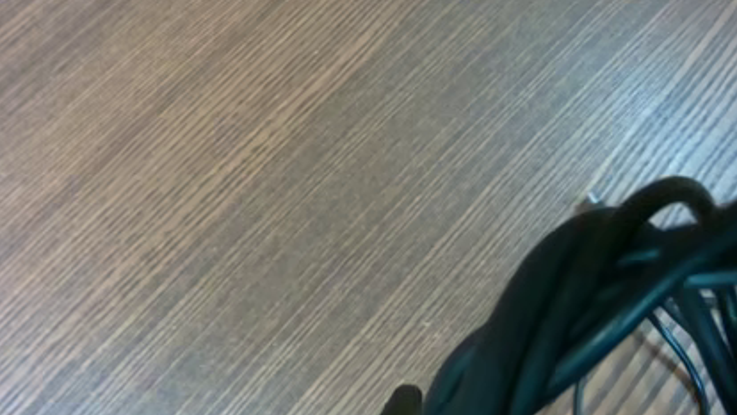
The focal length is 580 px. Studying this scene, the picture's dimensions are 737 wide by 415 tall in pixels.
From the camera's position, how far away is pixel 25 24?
0.29 meters

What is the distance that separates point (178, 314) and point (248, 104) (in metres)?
0.10

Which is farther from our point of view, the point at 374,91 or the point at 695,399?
the point at 374,91

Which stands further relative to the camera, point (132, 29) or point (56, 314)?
point (132, 29)

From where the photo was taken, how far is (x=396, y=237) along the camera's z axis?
251mm

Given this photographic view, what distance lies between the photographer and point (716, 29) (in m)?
0.27

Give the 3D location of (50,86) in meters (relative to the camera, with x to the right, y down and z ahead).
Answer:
(-0.143, -0.055, 0.282)

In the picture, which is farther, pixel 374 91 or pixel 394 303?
pixel 374 91

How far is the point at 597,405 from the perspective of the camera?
226mm

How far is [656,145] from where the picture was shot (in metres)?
0.26

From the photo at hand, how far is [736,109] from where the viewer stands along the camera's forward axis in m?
0.26

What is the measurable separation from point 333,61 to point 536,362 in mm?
231

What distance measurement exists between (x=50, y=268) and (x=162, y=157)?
0.06m

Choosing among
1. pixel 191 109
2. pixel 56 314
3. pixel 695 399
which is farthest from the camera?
pixel 191 109

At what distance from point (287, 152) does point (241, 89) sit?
3.8 centimetres

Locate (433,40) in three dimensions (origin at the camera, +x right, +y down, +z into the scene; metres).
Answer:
(0.032, -0.081, 0.278)

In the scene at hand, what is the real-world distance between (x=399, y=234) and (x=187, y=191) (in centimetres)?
9.4

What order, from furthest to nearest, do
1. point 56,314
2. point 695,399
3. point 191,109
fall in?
point 191,109 → point 56,314 → point 695,399

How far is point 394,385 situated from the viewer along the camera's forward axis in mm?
234

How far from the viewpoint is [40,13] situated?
293 millimetres

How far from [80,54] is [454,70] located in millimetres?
174

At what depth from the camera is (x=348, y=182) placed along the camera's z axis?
0.26 m

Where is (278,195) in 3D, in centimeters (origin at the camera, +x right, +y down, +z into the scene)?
(-3.8, -0.5, 26.0)
